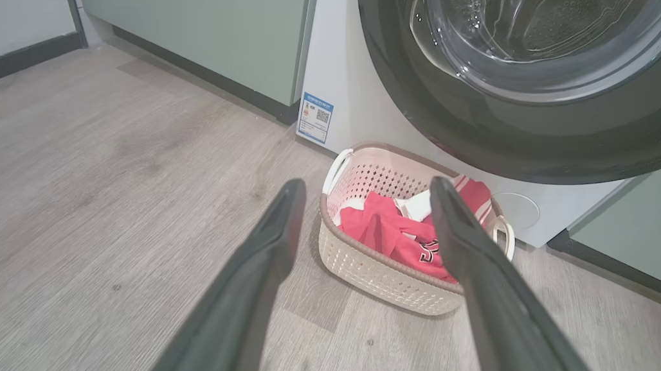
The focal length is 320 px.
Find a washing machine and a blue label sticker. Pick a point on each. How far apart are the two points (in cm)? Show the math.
Washing machine: pixel (550, 54), depth ≈ 48.9 cm
Blue label sticker: pixel (316, 108), depth ≈ 68.1 cm
Offset across the image ≈ 40.7 cm
Depth offset = 68.1 - 48.9 = 19.2 cm
Distance = √(offset across the image² + depth offset²) = √(40.7² + 19.2²) = 45.0 cm
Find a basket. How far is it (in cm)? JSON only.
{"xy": [375, 168], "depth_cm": 64.0}
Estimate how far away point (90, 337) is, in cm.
40.1
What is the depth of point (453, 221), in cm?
8.4
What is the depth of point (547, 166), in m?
0.444
